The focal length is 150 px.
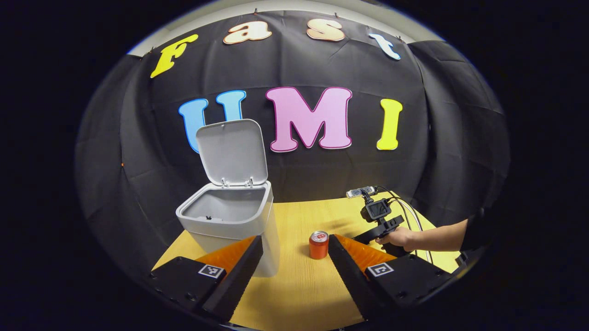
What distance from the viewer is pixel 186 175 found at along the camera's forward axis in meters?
0.646

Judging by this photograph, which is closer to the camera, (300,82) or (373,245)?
(373,245)

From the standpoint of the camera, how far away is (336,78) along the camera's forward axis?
48.2 centimetres

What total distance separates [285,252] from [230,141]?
0.452 metres

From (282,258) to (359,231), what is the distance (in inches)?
13.15

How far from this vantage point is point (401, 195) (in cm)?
83.4

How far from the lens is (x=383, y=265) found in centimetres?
6.3

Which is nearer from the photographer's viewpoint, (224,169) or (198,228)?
(198,228)

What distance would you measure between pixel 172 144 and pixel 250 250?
0.768 meters

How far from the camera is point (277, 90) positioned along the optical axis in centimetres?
50.0

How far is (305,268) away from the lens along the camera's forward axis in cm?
37.5

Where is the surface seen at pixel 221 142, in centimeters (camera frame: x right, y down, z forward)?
(-19.1, -8.2, 34.7)

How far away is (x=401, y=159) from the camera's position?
0.687m

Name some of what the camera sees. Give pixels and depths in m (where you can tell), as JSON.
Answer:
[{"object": "garbage bin", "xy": [234, 220]}, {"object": "worktop", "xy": [298, 285]}, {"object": "bin lid", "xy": [232, 152], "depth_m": 0.363}, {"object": "pop can", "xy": [318, 244], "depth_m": 0.373}]

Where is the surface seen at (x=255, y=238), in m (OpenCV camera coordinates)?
(-0.040, 0.080, 0.132)

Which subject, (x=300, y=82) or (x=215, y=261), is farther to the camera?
(x=300, y=82)

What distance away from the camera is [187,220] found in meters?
0.223

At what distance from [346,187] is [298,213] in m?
0.303
